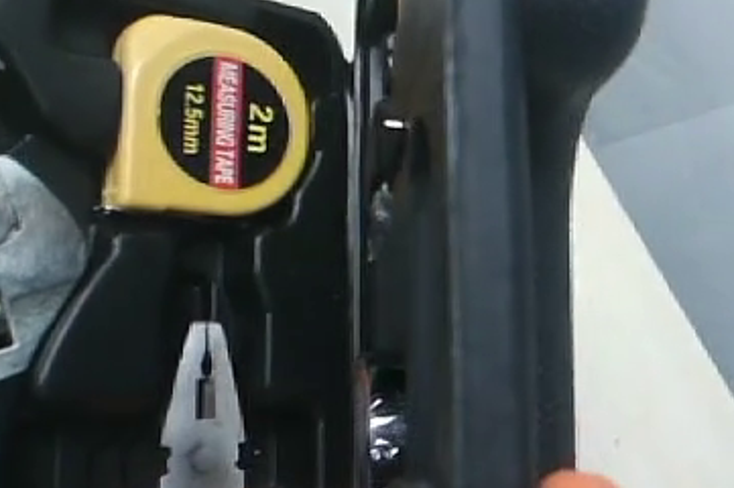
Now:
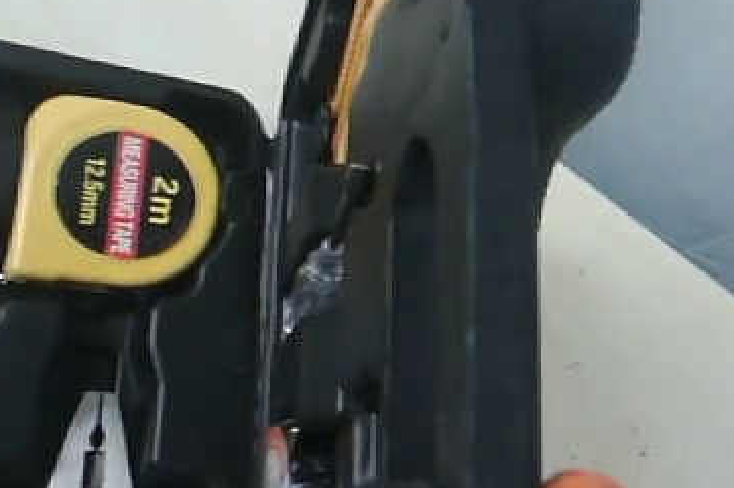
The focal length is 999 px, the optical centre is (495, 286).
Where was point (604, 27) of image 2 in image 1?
moved
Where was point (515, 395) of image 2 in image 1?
moved
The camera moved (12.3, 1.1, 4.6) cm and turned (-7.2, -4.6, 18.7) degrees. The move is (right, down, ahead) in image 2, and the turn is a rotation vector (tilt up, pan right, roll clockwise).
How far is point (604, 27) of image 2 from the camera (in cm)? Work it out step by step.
Same point in image 1: it moved, so can't triangulate
Depth by eye ≈ 12.1 cm
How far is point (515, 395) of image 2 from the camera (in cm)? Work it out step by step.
Same point in image 1: it moved, so can't triangulate
Depth by eye ≈ 10.7 cm
